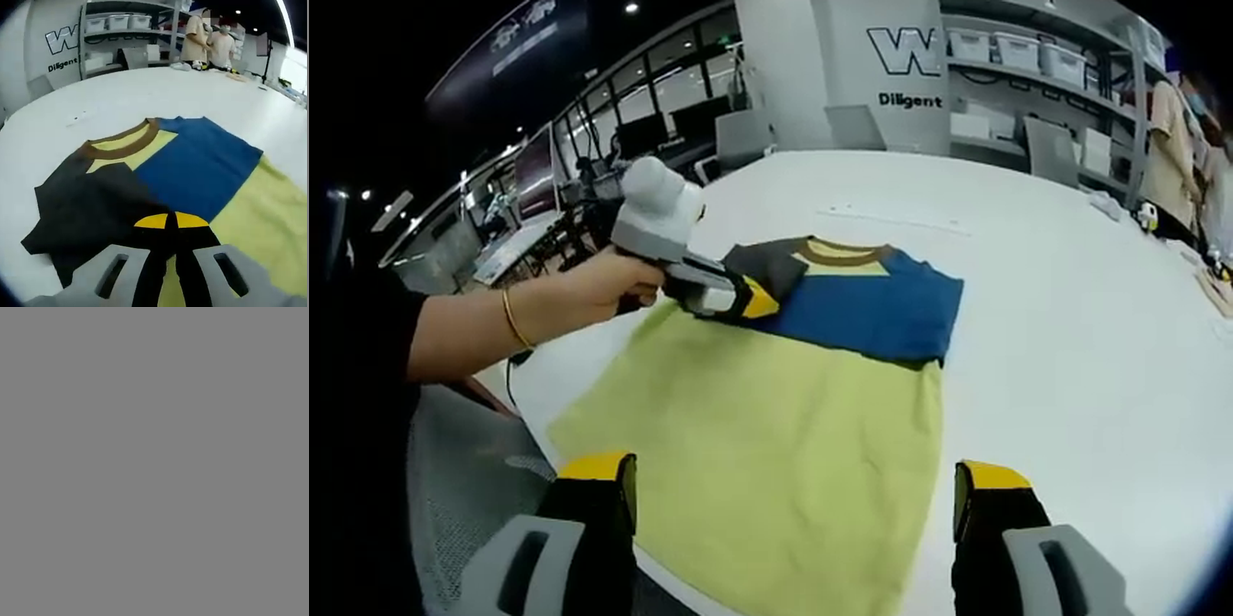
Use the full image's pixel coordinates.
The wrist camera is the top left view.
Q: Has the brown collar at (123, 137) got more than 11 cm of space between it and the camera? Answer yes or no.
A: yes
Q: depth check: the dark grey sleeve at (85, 205) vs the white table at (91, 102), which is farther
Tell me briefly.
A: That would be the white table.
Q: 30 cm: is the blue panel at (194, 163) farther than that from the camera? Answer yes or no.
A: no
Q: Need the farther of pixel (209, 162) and pixel (61, 122) from the camera. Tell me briefly.
A: Pixel (61, 122) is the more distant one.
